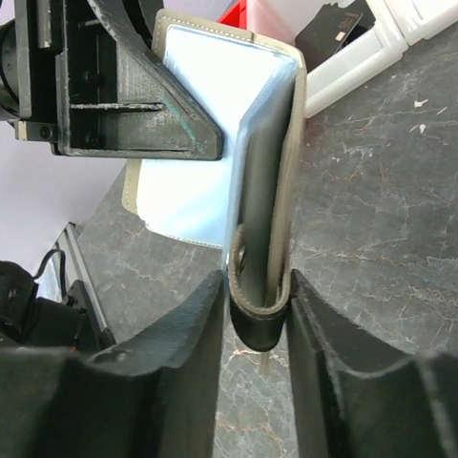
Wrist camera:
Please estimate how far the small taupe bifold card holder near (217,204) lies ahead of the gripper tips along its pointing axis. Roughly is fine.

0.05 meters

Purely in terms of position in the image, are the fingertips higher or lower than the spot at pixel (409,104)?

lower

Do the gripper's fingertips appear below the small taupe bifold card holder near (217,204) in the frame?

yes

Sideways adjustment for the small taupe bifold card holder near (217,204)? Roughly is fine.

0.02 meters left

